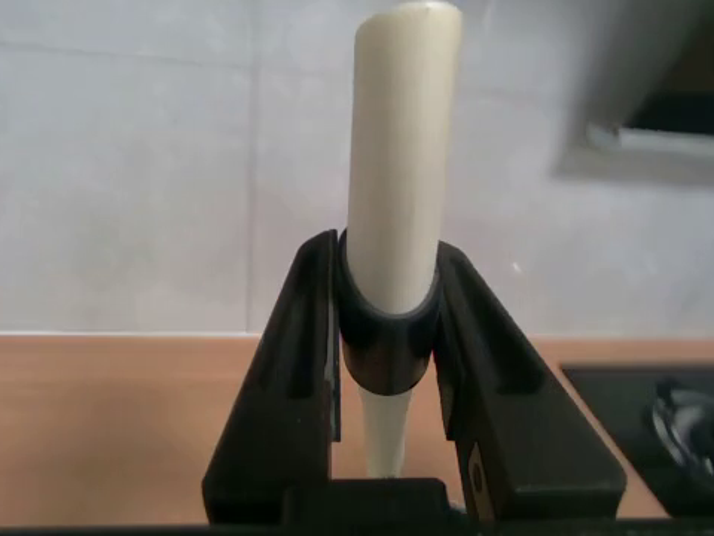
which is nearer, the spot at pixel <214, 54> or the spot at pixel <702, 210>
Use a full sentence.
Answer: In the comparison between the spot at pixel <214, 54> and the spot at pixel <702, 210>, the closer to the camera is the spot at pixel <214, 54>.
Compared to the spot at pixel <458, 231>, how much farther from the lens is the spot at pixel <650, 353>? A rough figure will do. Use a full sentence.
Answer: The depth of the spot at pixel <650, 353> exceeds that of the spot at pixel <458, 231> by 17 cm.
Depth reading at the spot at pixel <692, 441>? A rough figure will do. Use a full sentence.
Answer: In camera coordinates, the spot at pixel <692, 441> has a depth of 67 cm.
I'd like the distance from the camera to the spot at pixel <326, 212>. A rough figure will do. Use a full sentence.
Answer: The z-distance from the camera to the spot at pixel <326, 212> is 67 cm.
